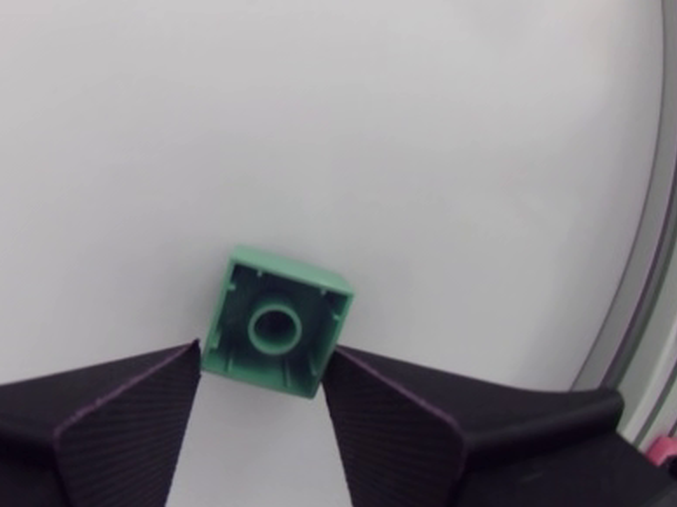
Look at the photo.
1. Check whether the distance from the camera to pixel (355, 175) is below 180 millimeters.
Yep.
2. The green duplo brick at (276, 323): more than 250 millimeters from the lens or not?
Nope.
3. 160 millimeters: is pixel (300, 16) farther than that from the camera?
Nope.
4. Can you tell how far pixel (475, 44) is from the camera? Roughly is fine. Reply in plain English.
Pixel (475, 44) sits 115 millimeters from the camera.
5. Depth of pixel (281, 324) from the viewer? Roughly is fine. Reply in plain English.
In camera coordinates, pixel (281, 324) has a depth of 103 millimeters.
